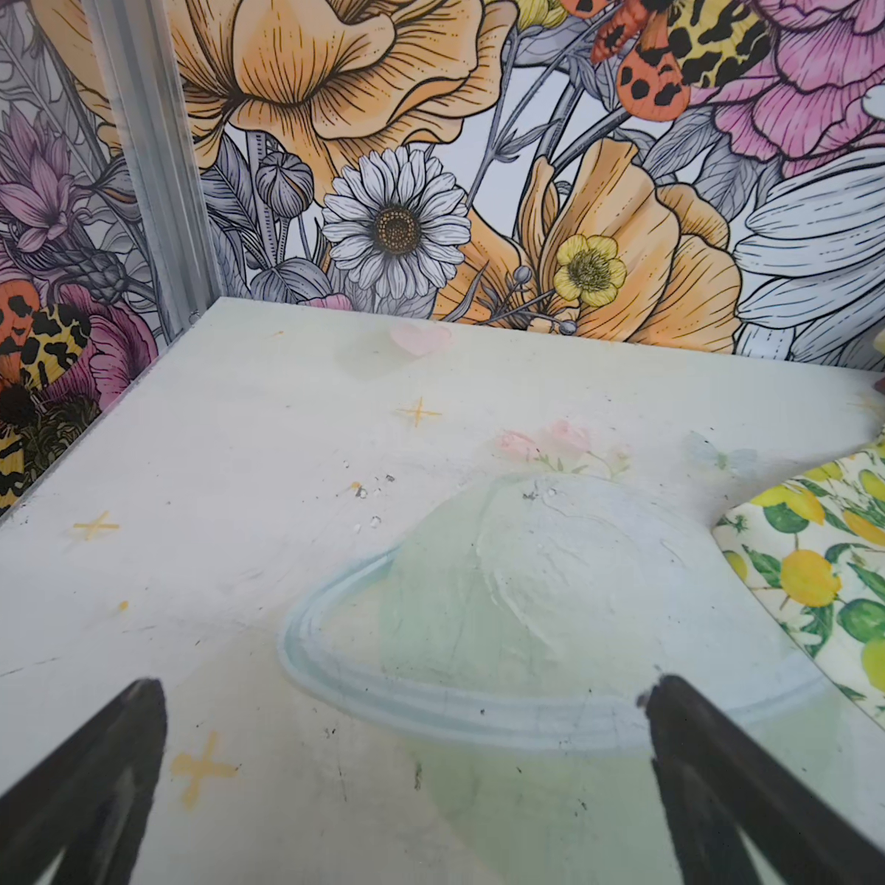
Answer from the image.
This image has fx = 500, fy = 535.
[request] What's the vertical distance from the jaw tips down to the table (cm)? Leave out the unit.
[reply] 10.8
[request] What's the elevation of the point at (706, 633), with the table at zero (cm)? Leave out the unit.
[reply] 0.0
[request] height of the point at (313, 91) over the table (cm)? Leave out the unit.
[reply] 15.0
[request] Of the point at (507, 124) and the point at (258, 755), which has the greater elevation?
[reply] point at (507, 124)
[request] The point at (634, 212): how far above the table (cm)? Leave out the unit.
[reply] 8.6
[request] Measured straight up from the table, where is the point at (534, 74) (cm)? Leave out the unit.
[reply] 16.7
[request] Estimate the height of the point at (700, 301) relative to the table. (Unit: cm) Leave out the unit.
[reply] 2.5
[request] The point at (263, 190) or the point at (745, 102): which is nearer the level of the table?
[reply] point at (263, 190)
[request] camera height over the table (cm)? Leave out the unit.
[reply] 20.7
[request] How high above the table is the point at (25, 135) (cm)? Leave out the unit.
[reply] 13.7
